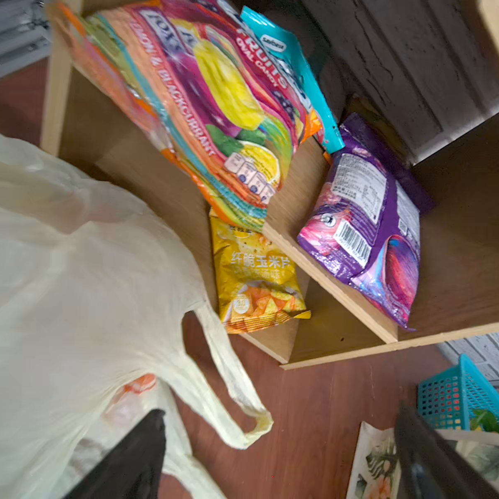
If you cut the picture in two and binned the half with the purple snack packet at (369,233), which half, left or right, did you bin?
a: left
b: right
b
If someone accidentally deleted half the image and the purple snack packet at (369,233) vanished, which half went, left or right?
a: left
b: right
b
